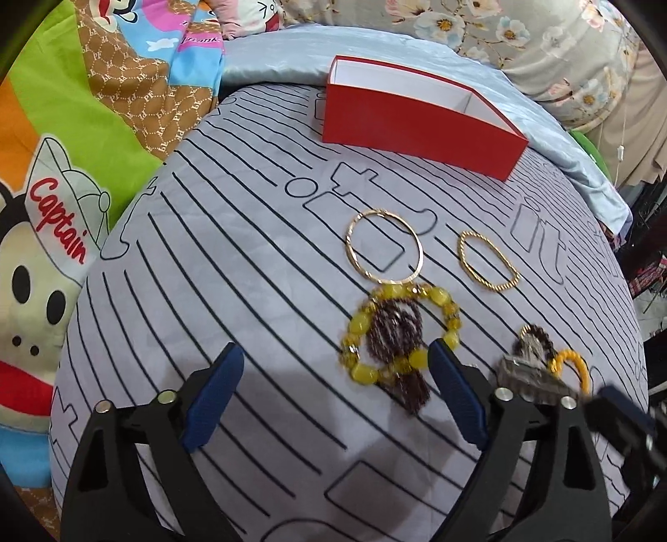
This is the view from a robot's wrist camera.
(1) Find the depth of point (x=408, y=353). Give it in cm.
Solution: 12.5 centimeters.
(2) Depth comparison between point (x=207, y=197) and point (x=529, y=200): which is farther?
Solution: Point (x=529, y=200).
(3) If you measured from the camera, would point (x=492, y=89) or point (x=438, y=411) be closer?
Solution: Point (x=438, y=411).
(4) What's the range from the camera to point (x=361, y=485)? Give it in cm.
Solution: 9.4 centimeters.
(5) camera to point (x=253, y=375) distance pls
Give it in cm.
Solution: 12.0 centimeters.
